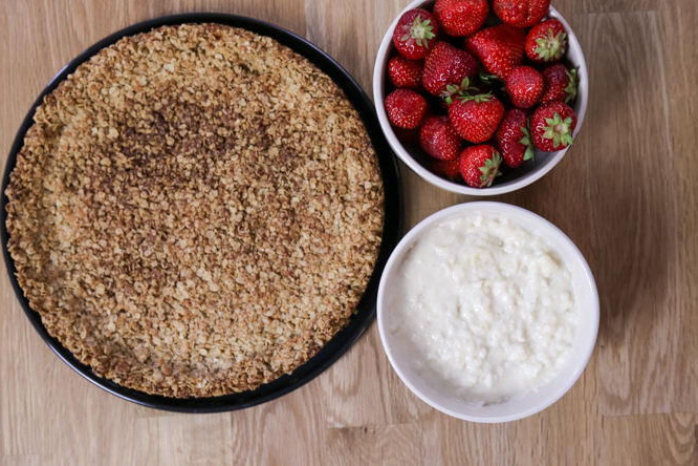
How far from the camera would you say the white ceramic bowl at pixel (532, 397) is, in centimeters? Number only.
53.9
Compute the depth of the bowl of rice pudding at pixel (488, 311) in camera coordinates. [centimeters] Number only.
52.9
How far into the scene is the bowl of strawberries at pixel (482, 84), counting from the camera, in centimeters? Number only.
53.0
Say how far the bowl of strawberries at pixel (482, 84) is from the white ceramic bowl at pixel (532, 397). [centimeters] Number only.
20.6
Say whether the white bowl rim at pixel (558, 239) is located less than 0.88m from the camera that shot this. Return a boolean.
True
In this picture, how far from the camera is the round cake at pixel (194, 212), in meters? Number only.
0.574
